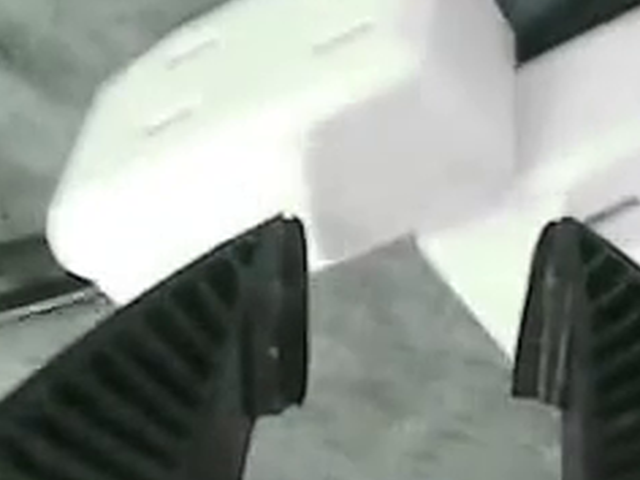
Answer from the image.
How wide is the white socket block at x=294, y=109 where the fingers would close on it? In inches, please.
1.4 in

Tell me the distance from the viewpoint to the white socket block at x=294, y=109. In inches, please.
5.1 in

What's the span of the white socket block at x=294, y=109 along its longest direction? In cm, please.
6.0 cm

